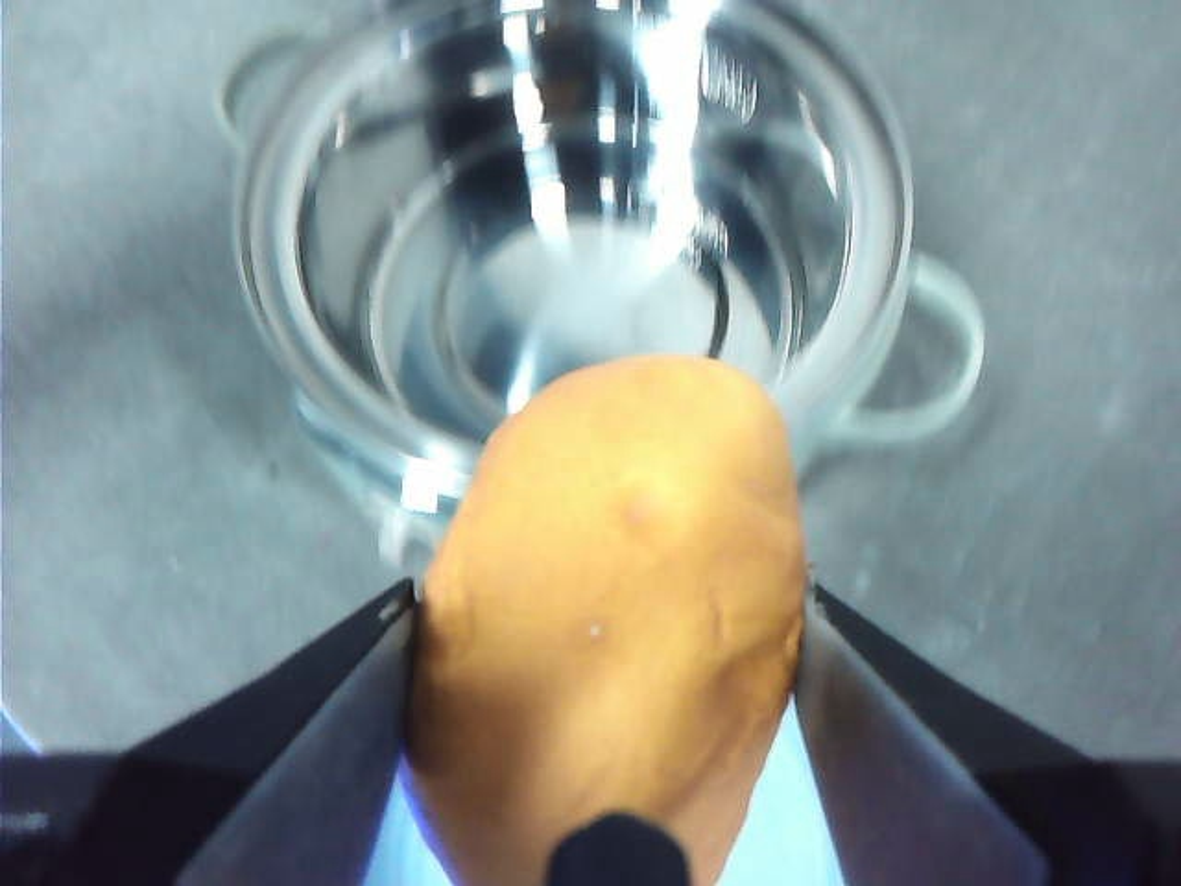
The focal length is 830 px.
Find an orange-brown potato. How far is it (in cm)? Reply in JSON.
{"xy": [613, 610], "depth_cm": 10.3}
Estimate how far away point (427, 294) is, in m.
0.382
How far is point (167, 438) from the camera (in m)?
0.403
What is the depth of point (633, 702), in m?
0.099
